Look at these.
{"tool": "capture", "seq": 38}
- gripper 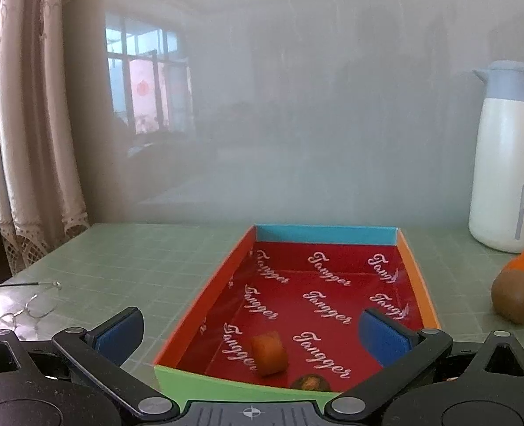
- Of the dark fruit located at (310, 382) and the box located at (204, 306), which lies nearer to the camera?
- The dark fruit
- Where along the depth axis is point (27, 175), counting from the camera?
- 550 mm
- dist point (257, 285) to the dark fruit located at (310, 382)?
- 180 mm
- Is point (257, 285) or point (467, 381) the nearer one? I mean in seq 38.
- Point (467, 381)
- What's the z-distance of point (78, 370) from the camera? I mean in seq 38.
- 69 mm
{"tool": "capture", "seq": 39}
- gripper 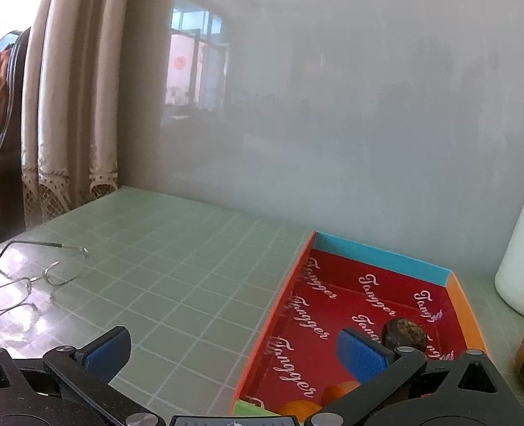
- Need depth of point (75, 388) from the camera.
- 61 mm
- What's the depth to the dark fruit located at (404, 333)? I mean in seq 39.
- 239 mm
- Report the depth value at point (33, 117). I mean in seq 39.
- 478 mm
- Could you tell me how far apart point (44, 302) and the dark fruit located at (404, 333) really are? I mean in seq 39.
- 329 mm
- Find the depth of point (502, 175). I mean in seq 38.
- 359 mm
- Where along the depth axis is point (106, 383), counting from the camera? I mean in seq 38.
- 63 mm
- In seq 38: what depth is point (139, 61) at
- 562 mm
